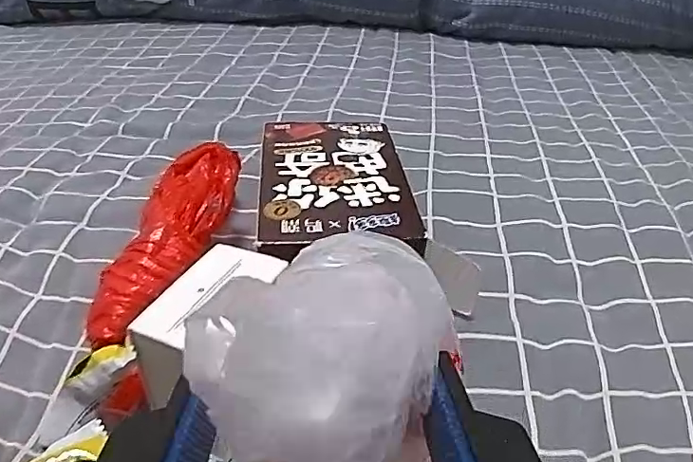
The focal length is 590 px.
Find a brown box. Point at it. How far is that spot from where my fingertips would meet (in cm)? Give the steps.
Where the fingertips would meet: pixel (328, 388), depth ≈ 12.9 cm
Brown box: pixel (328, 175), depth ≈ 36.0 cm
Forward = object depth - fingertip depth = 36.0 - 12.9 = 23.1 cm
Right of the fingertips ≈ 0.2 cm
Down from the fingertips ≈ -6.8 cm
Straight-line distance = sqrt(forward^2 + right^2 + down^2) = sqrt(23.1^2 + 0.2^2 + (-6.8)^2) = 24.1 cm
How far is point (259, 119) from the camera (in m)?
0.557
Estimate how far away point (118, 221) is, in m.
0.408
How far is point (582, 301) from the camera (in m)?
0.332
